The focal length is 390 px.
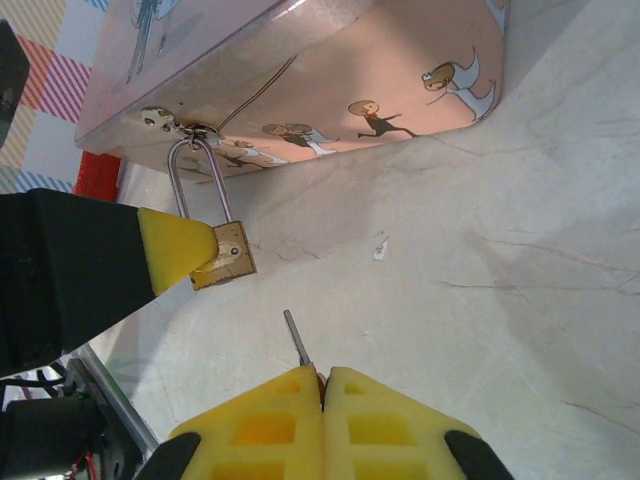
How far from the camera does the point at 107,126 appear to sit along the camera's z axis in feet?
0.624

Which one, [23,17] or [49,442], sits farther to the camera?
[23,17]

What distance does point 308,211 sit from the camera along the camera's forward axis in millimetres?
208

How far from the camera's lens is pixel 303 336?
0.631ft

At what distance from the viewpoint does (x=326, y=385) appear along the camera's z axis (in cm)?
8.1

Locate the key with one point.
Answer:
[297,341]

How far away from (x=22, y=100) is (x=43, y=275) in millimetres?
545

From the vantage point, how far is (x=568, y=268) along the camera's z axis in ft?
0.387

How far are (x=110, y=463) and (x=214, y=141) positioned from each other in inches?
10.58

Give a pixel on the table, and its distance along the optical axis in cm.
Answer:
(480,281), 13.6 cm

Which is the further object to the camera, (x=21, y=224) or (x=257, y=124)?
(x=257, y=124)

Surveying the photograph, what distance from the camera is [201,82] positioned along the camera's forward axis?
0.451ft

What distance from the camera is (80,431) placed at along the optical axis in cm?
32.6

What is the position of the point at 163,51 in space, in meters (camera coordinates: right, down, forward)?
(-0.061, -0.076, 0.156)

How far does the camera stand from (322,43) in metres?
0.111

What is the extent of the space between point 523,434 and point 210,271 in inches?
5.34

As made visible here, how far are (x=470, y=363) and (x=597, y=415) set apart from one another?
0.120 feet

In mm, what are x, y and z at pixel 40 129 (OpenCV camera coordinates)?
(-391, -159, 554)

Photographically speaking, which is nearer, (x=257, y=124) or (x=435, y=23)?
(x=435, y=23)
